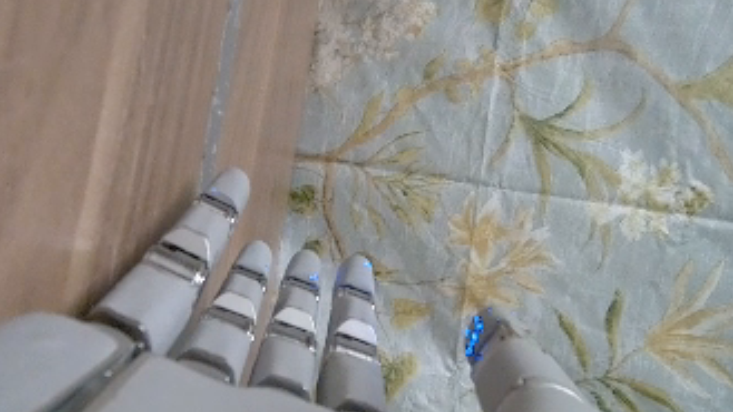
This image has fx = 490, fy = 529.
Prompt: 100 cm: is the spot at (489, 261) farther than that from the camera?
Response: No.

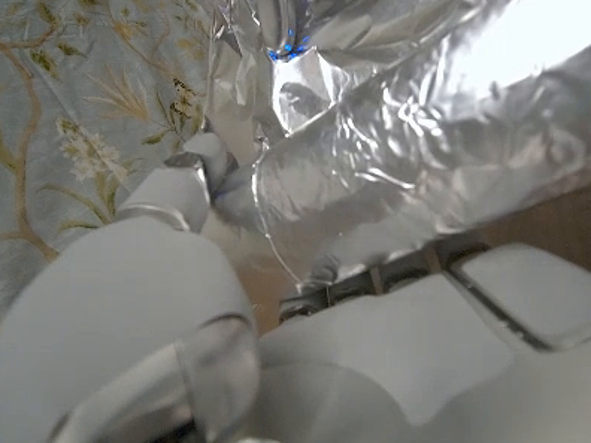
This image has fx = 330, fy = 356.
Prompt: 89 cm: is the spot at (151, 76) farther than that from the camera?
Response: No.

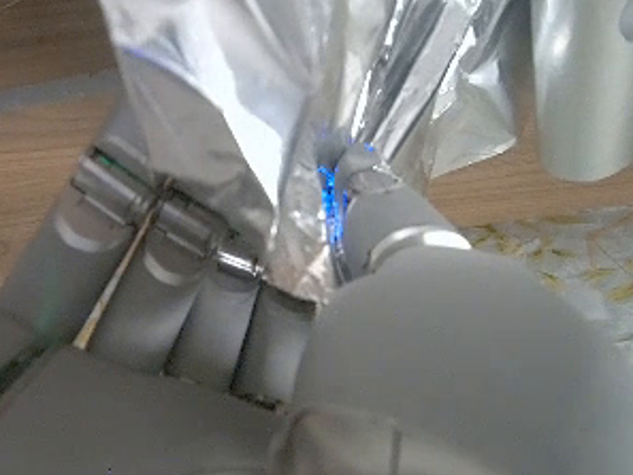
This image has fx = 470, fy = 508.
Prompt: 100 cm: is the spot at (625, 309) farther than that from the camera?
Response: No.

